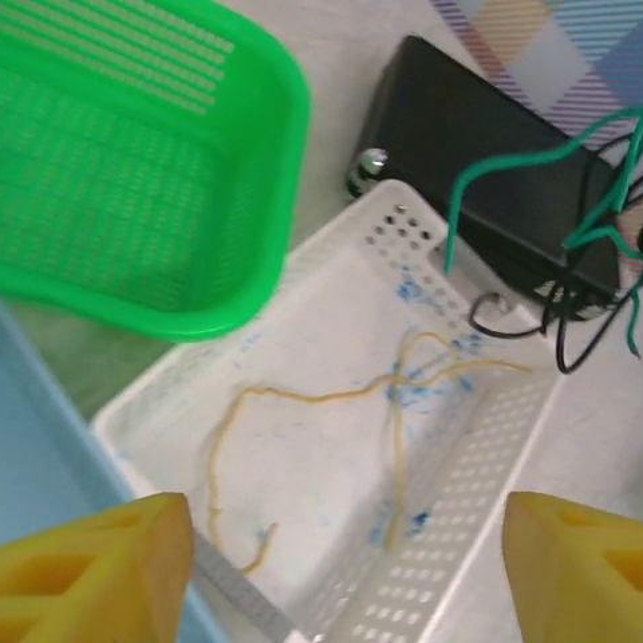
<question>Relative position in the image: is the green basket at <113, 144> right or left of the white basket at <303, 468>?</question>
<answer>left</answer>
<question>Would a 28 in forward shift leave the gripper's fingertips short of the green basket at <113, 144>? (yes/no)</question>
<answer>No</answer>
<question>The white basket at <303, 468> remains still. In the picture, must the green basket at <113, 144> travel down or up to get to it?</question>
<answer>down</answer>
